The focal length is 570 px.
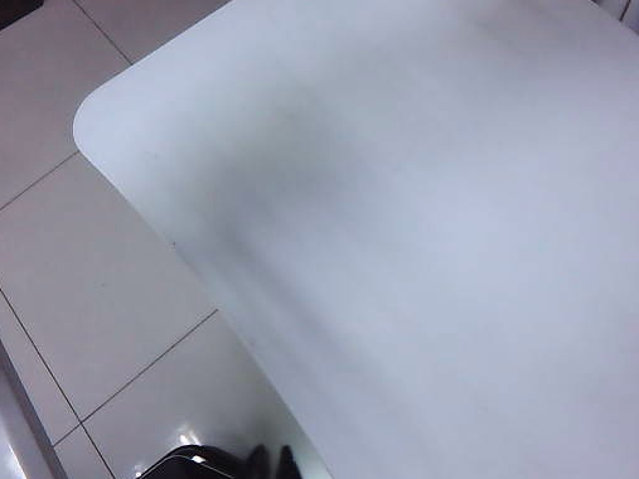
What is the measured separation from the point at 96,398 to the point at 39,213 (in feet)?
1.661

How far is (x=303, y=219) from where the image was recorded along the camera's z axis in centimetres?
49.9

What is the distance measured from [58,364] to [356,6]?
109.6cm

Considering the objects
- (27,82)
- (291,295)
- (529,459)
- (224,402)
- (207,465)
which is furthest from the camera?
(27,82)

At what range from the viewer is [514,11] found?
0.547 metres

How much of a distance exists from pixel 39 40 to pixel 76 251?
0.687 meters

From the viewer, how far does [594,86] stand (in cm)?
50.6

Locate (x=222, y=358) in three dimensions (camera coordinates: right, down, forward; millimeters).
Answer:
(-212, 260, 1259)

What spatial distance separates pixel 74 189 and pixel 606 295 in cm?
134.2

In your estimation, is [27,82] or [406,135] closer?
[406,135]

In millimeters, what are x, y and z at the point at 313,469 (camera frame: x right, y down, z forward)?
(-12, 458, 1153)

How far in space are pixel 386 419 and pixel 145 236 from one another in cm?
108.5

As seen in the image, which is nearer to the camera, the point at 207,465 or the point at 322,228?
the point at 322,228

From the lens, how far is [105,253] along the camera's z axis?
54.83 inches

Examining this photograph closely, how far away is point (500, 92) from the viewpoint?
51.8 cm

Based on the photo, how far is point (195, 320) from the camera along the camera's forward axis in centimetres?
129.9

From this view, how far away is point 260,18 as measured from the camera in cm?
59.0

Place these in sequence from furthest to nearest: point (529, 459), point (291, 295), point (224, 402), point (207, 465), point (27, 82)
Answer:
point (27, 82)
point (224, 402)
point (207, 465)
point (291, 295)
point (529, 459)

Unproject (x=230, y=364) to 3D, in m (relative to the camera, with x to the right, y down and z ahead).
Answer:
(-0.194, 0.272, 1.252)

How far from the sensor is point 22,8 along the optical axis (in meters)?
1.687

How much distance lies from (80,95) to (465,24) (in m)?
1.302

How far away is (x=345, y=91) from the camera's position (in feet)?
1.780

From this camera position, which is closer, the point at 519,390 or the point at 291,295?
the point at 519,390
